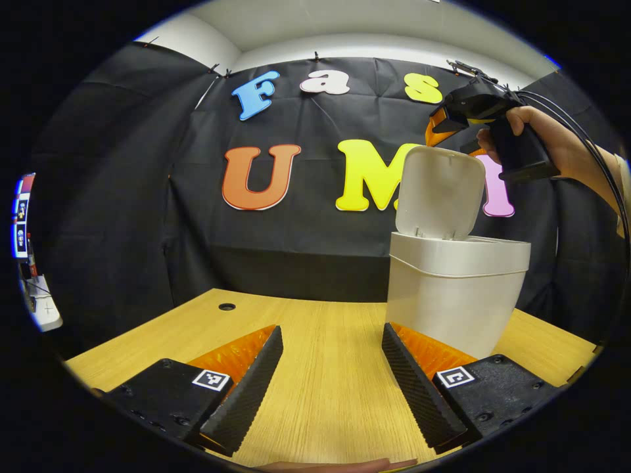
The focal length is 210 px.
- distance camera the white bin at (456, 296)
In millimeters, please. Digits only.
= 190
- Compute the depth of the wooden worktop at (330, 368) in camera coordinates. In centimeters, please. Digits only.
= 29.2
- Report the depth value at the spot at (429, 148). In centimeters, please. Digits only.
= 29.2
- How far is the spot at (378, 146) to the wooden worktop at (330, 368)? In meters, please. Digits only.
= 0.745
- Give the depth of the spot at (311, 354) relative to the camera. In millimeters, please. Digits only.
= 338
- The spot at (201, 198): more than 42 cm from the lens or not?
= yep
